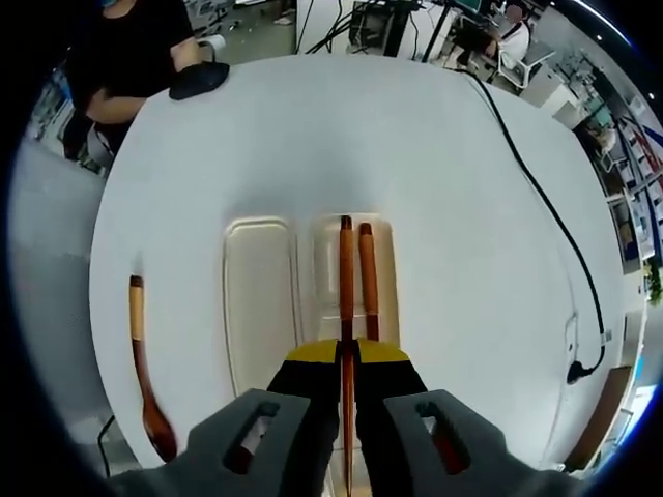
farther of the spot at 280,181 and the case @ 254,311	the spot at 280,181
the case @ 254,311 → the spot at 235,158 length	13.5 centimeters
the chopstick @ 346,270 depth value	13.3 centimeters
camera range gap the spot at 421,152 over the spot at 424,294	4.0 centimeters
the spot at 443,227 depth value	17.2 centimeters
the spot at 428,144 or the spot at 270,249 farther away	the spot at 428,144
